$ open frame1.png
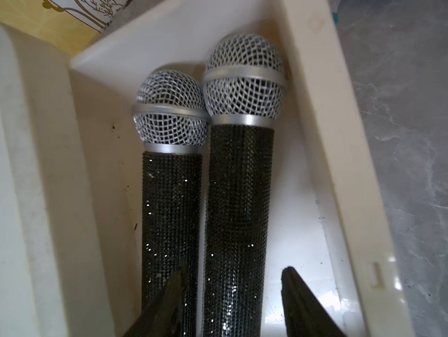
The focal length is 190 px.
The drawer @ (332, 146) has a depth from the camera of 7.3cm.
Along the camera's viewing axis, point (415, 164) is 22.5cm out.
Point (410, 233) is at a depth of 22.8cm.
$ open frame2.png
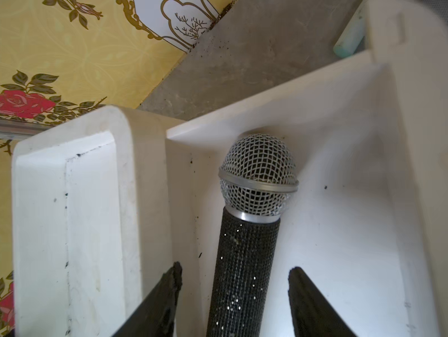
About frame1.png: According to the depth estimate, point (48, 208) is 9.5cm from the camera.
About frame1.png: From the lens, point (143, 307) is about 12.3cm away.
